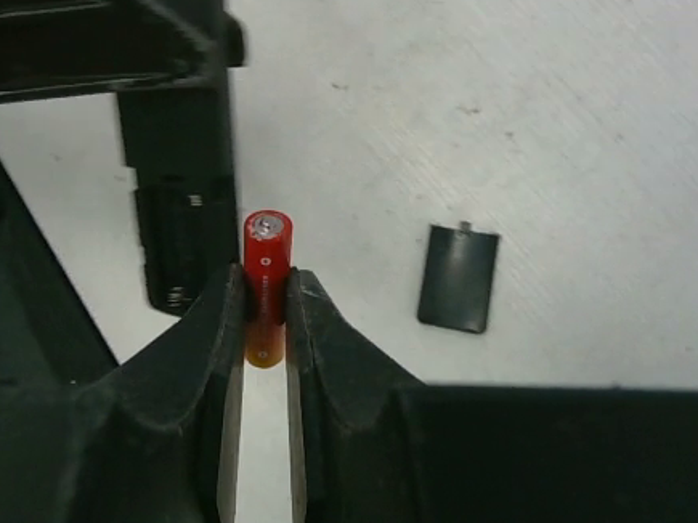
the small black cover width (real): 4 centimeters
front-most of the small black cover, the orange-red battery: The orange-red battery
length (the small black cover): 6 centimeters
